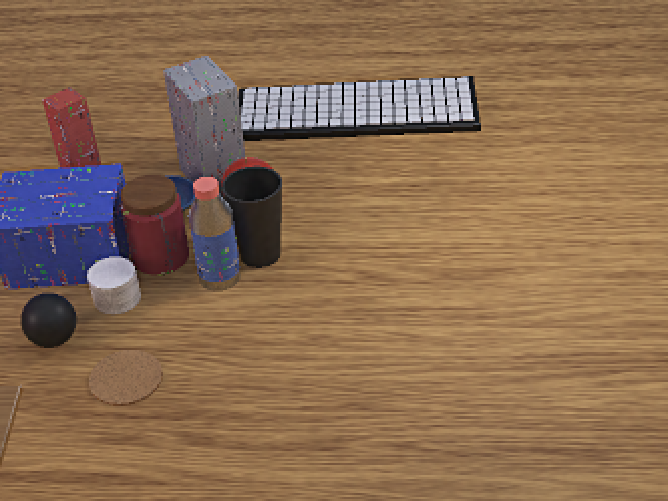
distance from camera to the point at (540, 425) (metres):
1.17
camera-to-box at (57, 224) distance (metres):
1.32
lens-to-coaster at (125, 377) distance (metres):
1.25
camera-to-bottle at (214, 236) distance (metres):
1.30
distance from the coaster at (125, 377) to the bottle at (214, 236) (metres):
0.20
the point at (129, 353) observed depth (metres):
1.28
